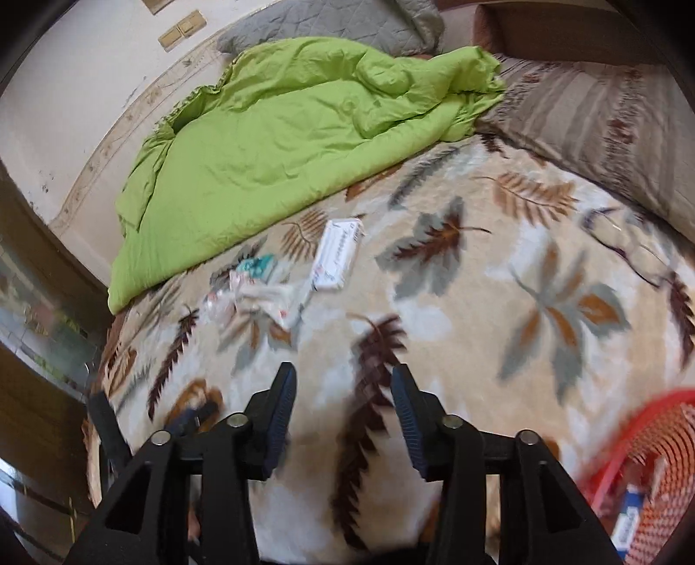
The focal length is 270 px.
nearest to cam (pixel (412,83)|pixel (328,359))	Pixel (328,359)
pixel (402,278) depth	12.1 inches
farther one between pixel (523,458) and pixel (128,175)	Pixel (128,175)
